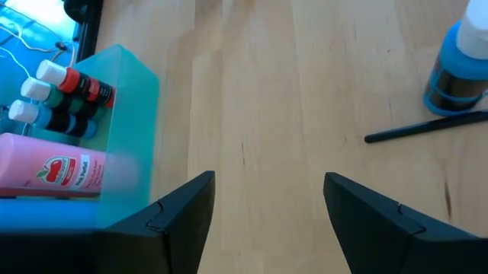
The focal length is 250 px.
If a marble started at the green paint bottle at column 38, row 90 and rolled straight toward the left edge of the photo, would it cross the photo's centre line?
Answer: No.
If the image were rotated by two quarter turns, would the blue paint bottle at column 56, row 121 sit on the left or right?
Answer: Right.
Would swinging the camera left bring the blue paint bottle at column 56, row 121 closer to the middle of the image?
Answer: Yes.
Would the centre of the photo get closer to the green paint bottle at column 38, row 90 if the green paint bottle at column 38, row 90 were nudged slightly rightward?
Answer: Yes.
